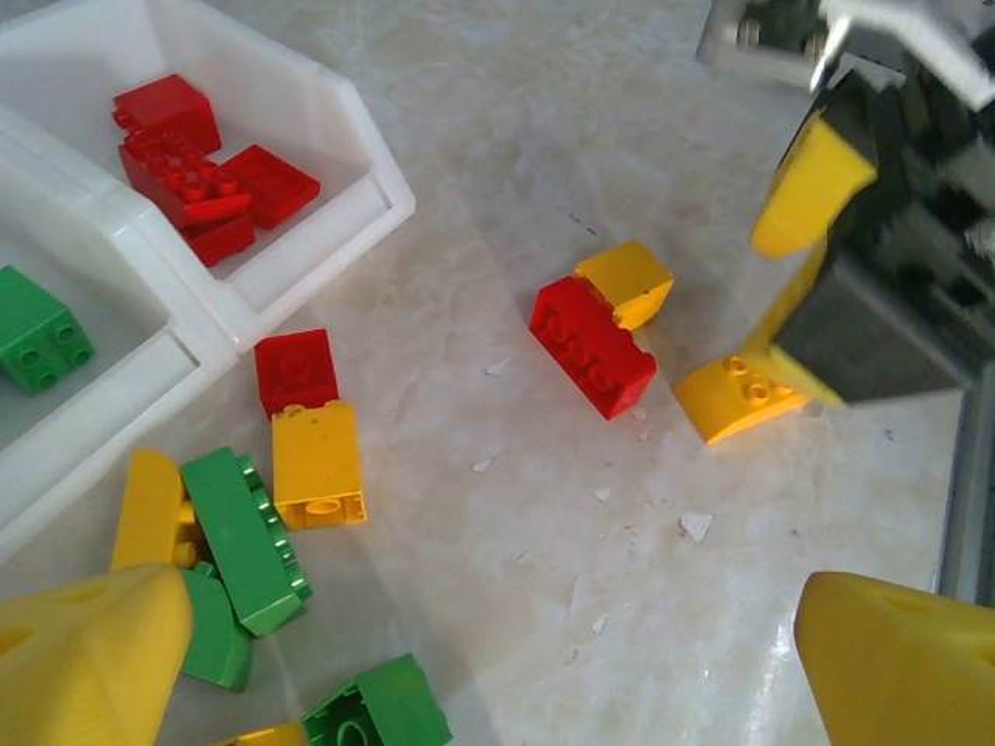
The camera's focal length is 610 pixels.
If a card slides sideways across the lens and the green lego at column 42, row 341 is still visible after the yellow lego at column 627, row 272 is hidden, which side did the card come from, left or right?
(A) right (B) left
A
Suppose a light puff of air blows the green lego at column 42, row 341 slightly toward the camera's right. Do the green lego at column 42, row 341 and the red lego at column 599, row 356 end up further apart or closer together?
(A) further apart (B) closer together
B
